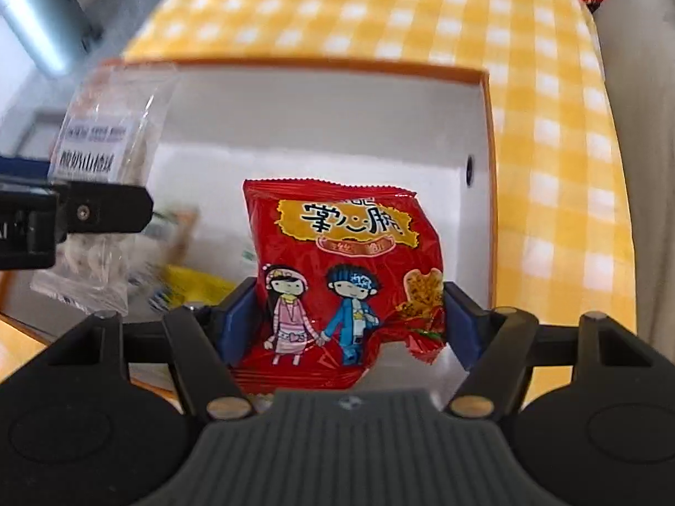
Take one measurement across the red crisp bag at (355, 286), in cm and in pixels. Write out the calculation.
True size ≈ 6.2 cm
Edge pixels: (256, 285), (442, 287)
Apparent size = √((442 - 256)² + (287 - 285)²) = 186 px
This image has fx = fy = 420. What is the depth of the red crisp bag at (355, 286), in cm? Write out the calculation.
Depth = focal length × true size / apparent size = 420 × 6.2 / 186 = 14.0 cm
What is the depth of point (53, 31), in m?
0.998
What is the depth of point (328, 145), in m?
0.339
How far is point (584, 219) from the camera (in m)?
0.308
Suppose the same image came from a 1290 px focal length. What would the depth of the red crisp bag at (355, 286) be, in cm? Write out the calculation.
Depth = focal length × true size / apparent size = 1290 × 6.2 / 186 = 43.0 cm
